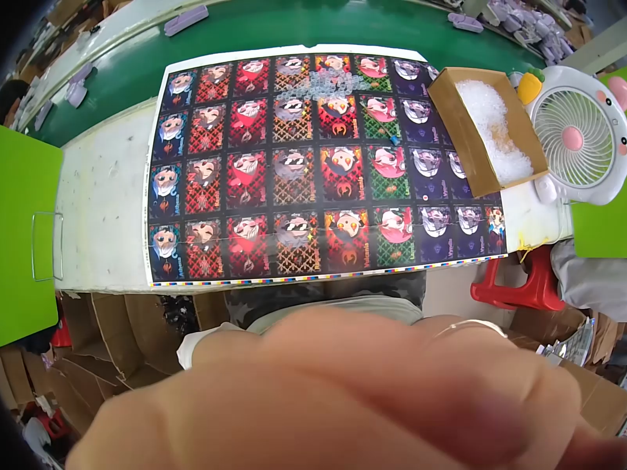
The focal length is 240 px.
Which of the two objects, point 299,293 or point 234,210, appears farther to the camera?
point 299,293

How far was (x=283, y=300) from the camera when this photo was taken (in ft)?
1.436

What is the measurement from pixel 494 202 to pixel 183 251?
49.6 centimetres

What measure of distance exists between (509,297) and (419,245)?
92.0cm

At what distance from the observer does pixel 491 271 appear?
0.900 metres

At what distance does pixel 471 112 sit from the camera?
0.941 ft

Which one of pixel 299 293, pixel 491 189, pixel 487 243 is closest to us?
pixel 491 189

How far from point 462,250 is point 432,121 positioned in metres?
0.215

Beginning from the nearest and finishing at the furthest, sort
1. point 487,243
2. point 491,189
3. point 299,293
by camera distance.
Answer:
point 491,189, point 487,243, point 299,293

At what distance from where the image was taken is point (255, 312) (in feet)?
1.410

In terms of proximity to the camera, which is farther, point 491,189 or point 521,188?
point 521,188

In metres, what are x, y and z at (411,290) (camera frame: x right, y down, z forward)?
(0.194, 0.111, 0.444)

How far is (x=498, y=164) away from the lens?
0.282 m

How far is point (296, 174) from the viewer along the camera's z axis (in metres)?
0.322

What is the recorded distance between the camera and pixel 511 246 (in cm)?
31.4

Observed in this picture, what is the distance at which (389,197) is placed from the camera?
0.317 metres

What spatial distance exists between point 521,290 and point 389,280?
2.614 ft

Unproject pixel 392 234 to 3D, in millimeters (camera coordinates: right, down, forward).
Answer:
(106, -1, 312)

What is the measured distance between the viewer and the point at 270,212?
316 millimetres

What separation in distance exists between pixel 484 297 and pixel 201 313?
1.206 m

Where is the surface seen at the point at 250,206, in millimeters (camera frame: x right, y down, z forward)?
(-85, -38, 318)

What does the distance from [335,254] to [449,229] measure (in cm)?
17.5
